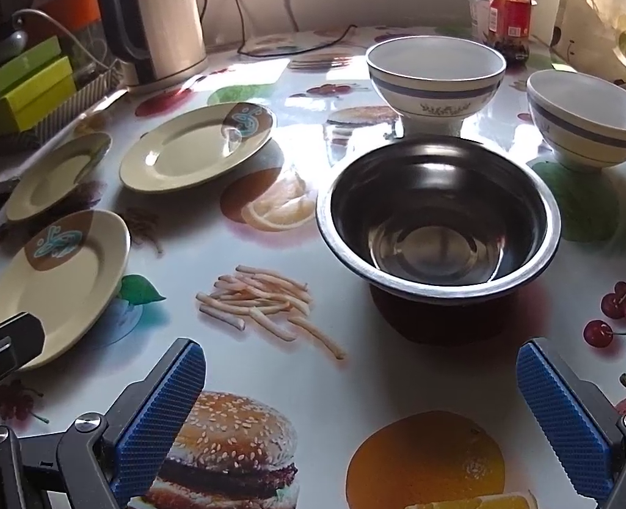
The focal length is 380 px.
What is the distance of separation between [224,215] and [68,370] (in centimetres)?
15.1

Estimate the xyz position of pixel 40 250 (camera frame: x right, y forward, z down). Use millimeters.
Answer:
(-233, 258, 0)

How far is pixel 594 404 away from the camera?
64 mm

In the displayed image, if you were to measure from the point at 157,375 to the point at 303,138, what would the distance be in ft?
0.874

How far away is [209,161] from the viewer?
301 millimetres

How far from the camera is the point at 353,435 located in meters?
0.146

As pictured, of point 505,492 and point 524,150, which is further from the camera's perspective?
point 524,150

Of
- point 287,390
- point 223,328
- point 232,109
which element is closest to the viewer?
point 287,390

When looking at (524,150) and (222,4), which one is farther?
(222,4)

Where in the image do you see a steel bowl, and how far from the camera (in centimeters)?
[438,221], 21.9 centimeters

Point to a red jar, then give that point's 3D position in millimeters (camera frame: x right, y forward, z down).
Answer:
(512, 13), at (248, 359, -310)

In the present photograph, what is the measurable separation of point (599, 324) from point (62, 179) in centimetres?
47.6

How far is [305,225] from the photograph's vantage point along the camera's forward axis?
240 mm

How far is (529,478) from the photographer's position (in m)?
0.115

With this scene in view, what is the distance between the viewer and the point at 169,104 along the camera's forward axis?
1.442 feet

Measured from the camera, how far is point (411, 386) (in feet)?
0.513

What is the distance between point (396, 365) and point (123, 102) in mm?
542

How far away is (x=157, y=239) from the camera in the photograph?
0.254m

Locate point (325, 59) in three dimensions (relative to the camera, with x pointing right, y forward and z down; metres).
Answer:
(0.011, 0.473, -0.270)
